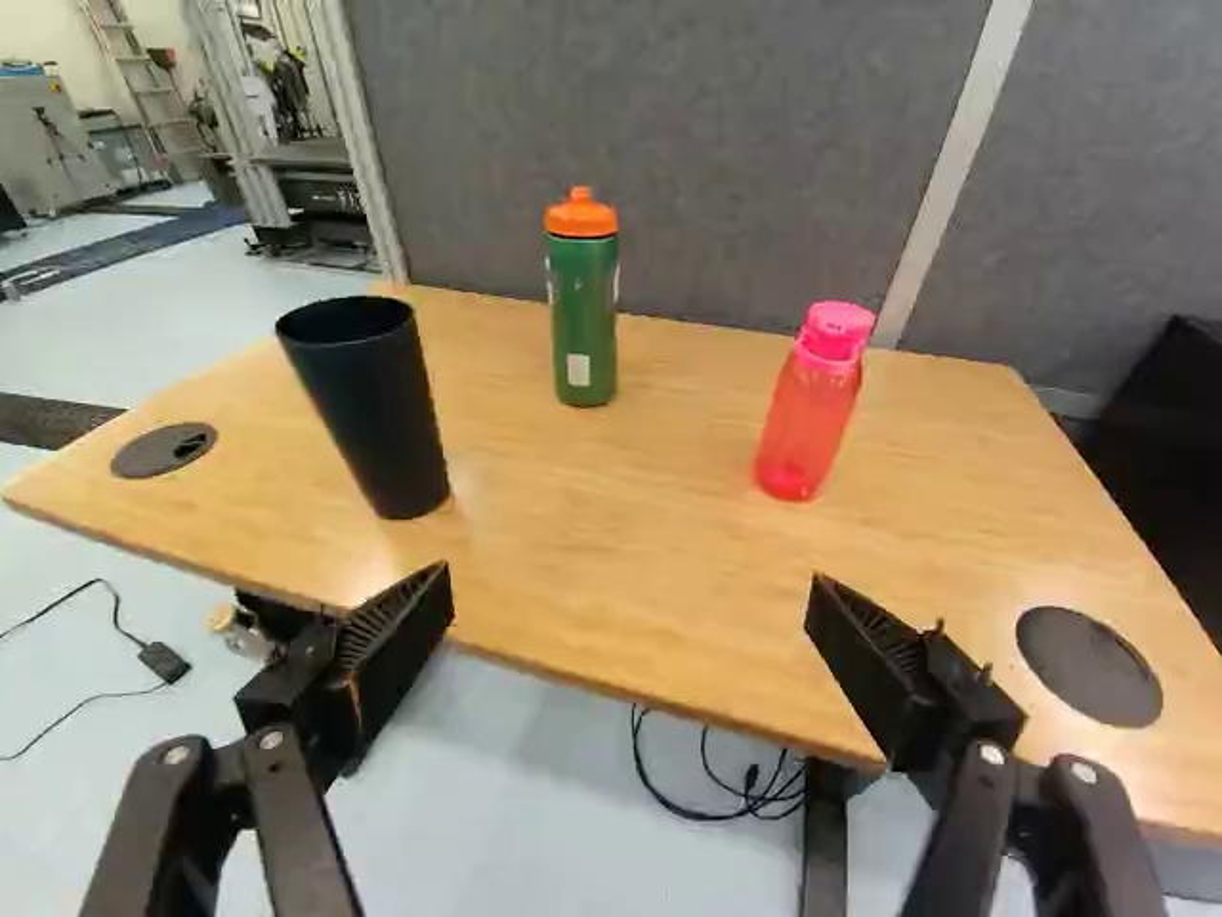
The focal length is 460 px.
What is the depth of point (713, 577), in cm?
37.2
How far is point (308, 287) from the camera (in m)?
2.73
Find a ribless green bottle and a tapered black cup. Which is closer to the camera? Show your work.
Ribless green bottle: at (583, 325), depth ≈ 47.8 cm
Tapered black cup: at (386, 423), depth ≈ 34.2 cm
Compare the depths: 34.2 < 47.8
Answer: tapered black cup
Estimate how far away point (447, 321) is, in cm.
72.6
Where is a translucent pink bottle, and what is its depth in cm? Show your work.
Position in the image: (806, 423)
Endpoints: (782, 500), (843, 303)
Size in the image = √((843 - 782)² + (500 - 303)²) = 206 px
True size ≈ 17.8 cm
Distance from the camera = focal length × true size / size in the image = 460 × 17.8 / 206 = 39.7 cm
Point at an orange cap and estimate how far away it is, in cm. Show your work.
Position in the image: (583, 214)
Endpoints: (545, 212), (615, 212)
Size in the image = 615 - 545 = 70 px
True size ≈ 6.7 cm
Distance from the camera = focal length × true size / size in the image = 460 × 6.7 / 70 = 44.0 cm
